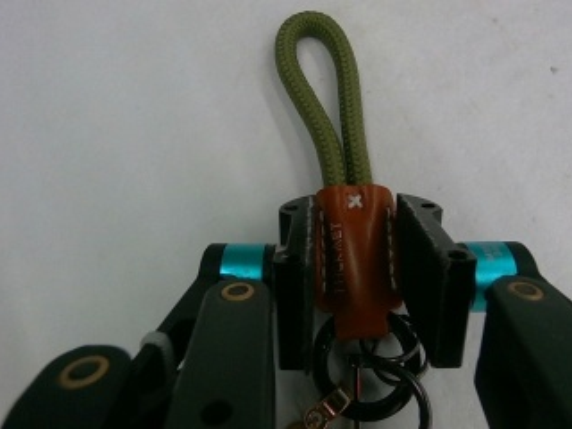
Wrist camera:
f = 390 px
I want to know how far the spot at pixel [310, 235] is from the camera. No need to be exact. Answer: ~8 centimetres
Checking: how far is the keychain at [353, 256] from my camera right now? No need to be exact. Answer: ~9 centimetres
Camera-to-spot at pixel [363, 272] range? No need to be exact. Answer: ~9 centimetres
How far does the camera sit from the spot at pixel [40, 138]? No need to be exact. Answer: ~13 centimetres
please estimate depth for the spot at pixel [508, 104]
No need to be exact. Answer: ~12 centimetres
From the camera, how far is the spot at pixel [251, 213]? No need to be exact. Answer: ~12 centimetres
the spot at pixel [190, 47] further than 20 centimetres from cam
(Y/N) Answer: N
